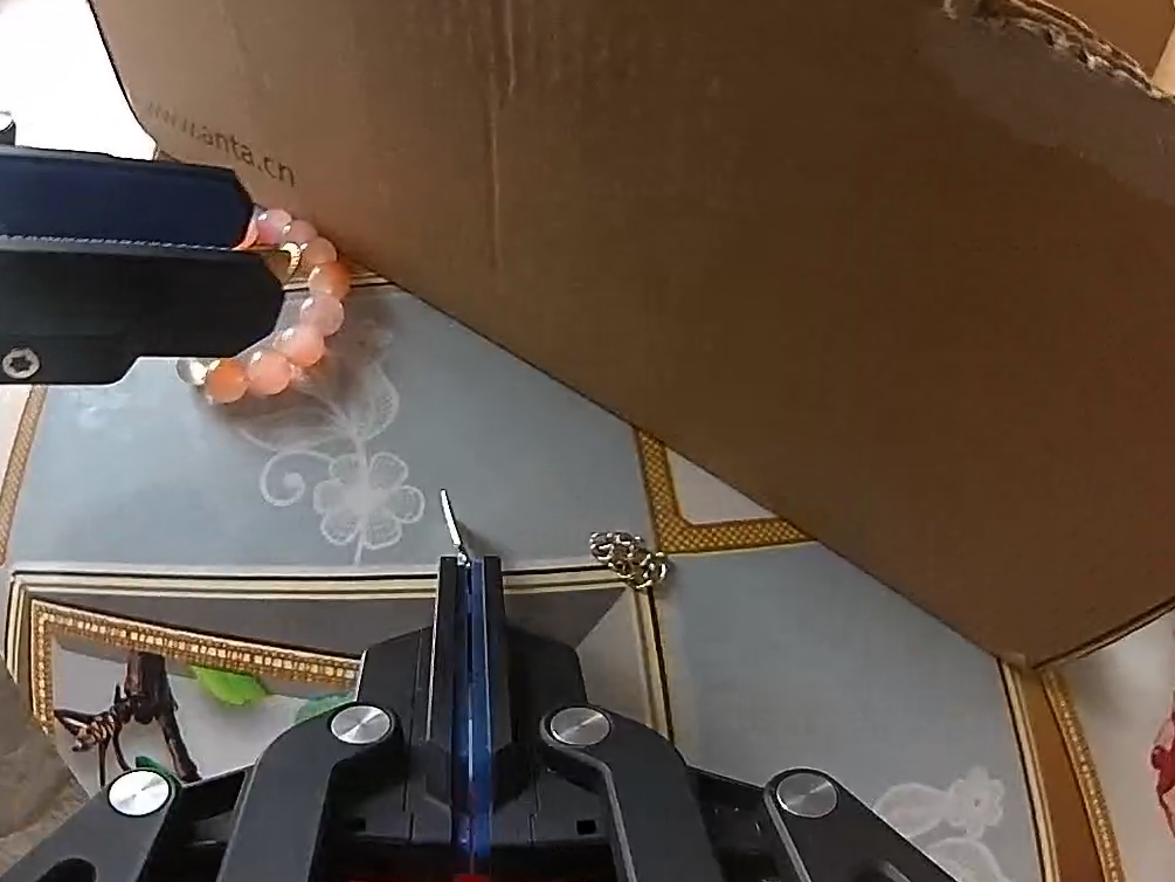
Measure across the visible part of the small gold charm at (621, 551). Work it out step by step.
Physical size ≈ 1.6 cm
Opposite edges: (598, 532), (661, 583)
Size in the image = √((661 − 598)² + (583 − 532)²) = 81 px
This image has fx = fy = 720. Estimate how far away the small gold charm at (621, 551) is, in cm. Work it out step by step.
Distance = focal length × physical size / size in the image = 720 × 1.6 / 81 = 14.2 cm
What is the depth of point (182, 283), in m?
0.091
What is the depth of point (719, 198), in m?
0.092
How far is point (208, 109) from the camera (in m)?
0.165
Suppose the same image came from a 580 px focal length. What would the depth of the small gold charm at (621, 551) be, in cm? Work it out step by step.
Distance = focal length × physical size / size in the image = 580 × 1.6 / 81 = 11.5 cm
